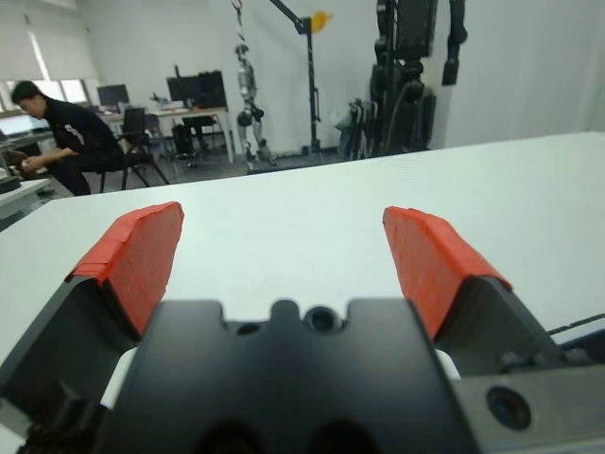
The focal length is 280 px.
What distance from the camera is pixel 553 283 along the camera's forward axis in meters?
0.246

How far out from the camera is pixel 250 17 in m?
2.647

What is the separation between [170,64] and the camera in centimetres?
346.6

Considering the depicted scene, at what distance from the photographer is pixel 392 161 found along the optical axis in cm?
61.2

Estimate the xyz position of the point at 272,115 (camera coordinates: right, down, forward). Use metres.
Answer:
(-0.127, -1.316, 3.071)

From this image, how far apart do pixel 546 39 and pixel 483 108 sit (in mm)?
632

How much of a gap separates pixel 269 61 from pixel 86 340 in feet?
10.733

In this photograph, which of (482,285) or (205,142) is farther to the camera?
(205,142)

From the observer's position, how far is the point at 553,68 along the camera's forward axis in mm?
2186

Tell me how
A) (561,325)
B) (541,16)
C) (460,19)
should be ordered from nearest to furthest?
(561,325)
(460,19)
(541,16)

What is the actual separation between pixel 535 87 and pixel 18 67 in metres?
5.174

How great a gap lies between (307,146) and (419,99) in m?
1.762

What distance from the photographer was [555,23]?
2.054m

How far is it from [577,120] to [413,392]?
11.470 feet

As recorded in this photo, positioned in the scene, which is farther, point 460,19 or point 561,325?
point 460,19

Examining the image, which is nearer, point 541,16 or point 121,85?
point 541,16

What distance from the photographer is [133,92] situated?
3.647 meters

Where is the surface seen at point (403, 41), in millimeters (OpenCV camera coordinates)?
(608, -1006, 1446)

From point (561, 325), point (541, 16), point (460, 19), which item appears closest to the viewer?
point (561, 325)

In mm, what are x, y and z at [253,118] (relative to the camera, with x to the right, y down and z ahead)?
(-287, -1112, 2657)

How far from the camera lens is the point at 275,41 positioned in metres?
2.730

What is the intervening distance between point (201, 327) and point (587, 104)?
353.2 centimetres

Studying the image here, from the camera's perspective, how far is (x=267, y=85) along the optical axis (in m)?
2.930
